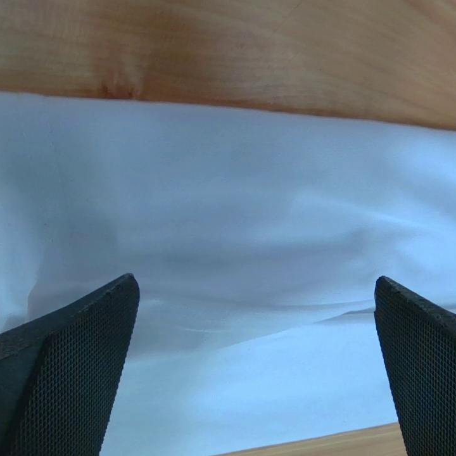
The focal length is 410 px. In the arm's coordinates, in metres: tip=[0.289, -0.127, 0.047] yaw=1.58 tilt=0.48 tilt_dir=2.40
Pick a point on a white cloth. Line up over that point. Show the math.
White cloth: pixel (258, 208)
Spot straight below the gripper: (225, 231)
Offset right in the image ≈ 0.014 m
Offset up in the image ≈ 0.010 m
Image right, in the arm's axes = (cos(yaw), sin(yaw)) = (cos(1.58), sin(1.58)) = (-0.009, 1.000)
Image up, in the arm's axes = (-sin(yaw), cos(yaw)) = (-1.000, -0.009)
Move = offset right × image right + offset up × image up = 0.014 × (-0.009, 1.000) + 0.010 × (-1.000, -0.009) = (-0.010, 0.014) m
New position = tip + move = (0.289, -0.127) + (-0.010, 0.014) = (0.279, -0.113) m
Distance to move = √((-0.010)² + 0.014²) = 0.017 m
Already lined up (within 0.02 m)? 0.017 < 0.02, so yes
